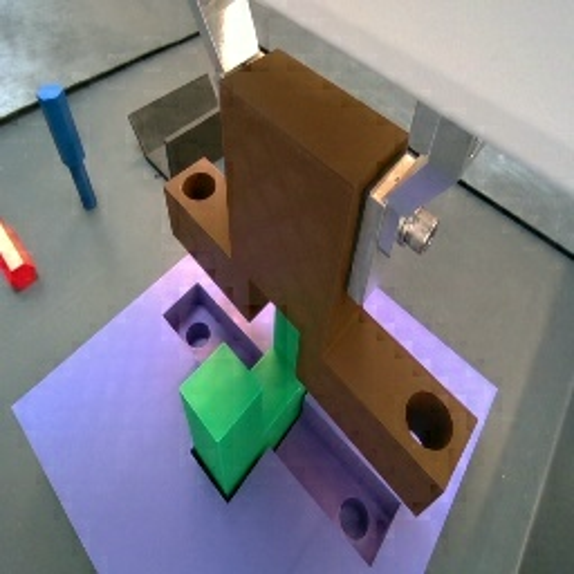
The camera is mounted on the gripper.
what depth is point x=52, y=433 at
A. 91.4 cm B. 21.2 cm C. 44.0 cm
B. 21.2 cm

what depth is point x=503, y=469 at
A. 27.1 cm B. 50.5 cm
A. 27.1 cm

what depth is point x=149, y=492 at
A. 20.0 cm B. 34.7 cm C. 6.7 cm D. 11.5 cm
A. 20.0 cm

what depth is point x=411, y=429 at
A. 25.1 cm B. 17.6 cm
B. 17.6 cm

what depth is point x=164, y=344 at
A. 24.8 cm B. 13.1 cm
A. 24.8 cm

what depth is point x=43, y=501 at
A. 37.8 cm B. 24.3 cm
B. 24.3 cm

